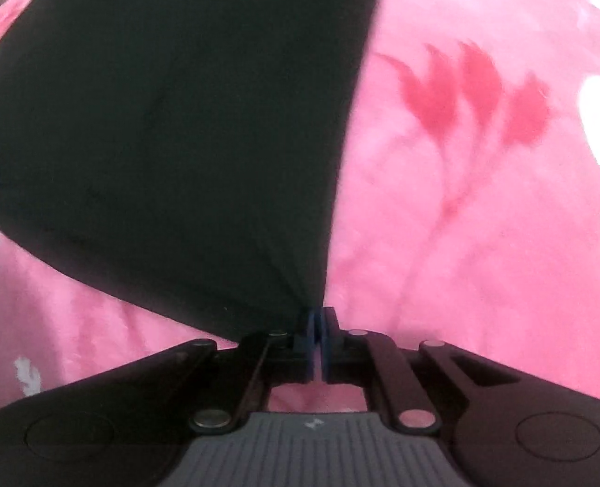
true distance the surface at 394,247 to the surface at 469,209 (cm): 5.2
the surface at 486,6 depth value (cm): 22.0
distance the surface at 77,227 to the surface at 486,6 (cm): 36.8
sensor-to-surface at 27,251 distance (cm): 20.6
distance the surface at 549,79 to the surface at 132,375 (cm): 31.7
